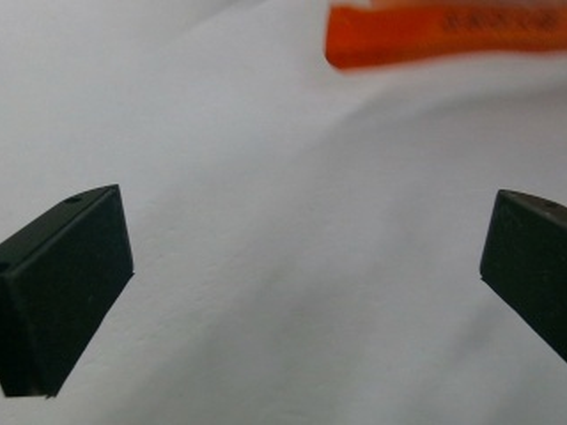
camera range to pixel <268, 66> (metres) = 0.197
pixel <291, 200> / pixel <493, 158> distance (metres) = 0.085
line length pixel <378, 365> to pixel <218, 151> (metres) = 0.109
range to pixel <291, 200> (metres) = 0.158
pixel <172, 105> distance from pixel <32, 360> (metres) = 0.149
